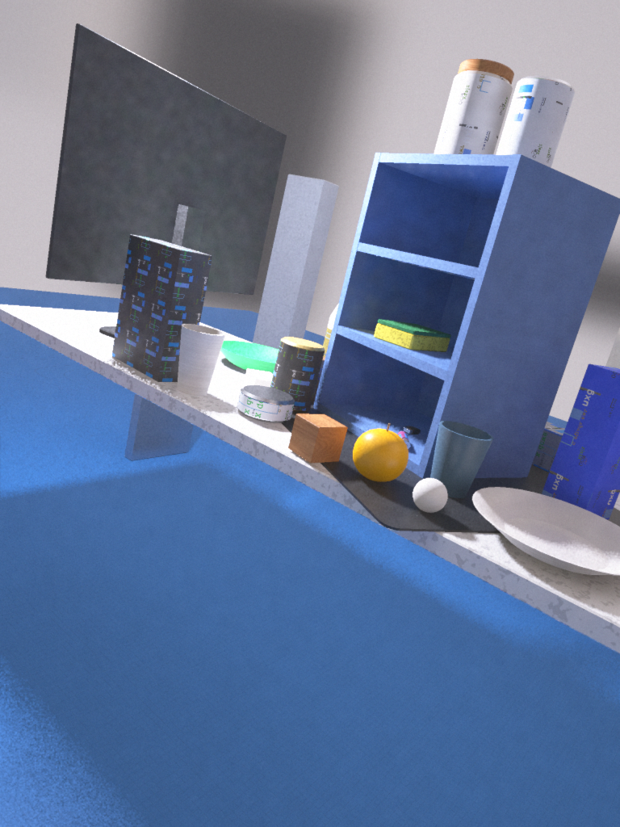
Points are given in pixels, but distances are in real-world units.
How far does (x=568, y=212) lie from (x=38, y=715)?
116.7cm

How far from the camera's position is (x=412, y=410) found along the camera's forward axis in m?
1.162

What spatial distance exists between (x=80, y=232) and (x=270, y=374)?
40.1 centimetres

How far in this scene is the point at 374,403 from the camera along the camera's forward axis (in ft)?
3.652

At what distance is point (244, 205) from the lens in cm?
139.5

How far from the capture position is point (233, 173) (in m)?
1.327

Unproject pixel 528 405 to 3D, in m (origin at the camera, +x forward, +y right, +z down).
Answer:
(0.898, 0.318, -0.012)

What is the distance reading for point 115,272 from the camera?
112.8cm

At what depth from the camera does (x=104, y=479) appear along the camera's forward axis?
6.681 ft

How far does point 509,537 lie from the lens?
65.7 cm

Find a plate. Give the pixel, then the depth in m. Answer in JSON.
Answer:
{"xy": [552, 530], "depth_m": 0.750}

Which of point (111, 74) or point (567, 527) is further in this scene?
point (111, 74)

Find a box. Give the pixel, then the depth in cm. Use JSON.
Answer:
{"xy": [158, 304], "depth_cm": 98.6}

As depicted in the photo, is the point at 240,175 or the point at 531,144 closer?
the point at 531,144

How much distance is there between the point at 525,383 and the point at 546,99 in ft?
1.201

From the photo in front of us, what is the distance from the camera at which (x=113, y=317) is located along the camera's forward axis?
1.434 meters

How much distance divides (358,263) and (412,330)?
158mm

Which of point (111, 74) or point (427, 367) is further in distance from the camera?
point (111, 74)

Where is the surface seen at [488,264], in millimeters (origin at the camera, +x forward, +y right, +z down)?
(761, 221, -184)
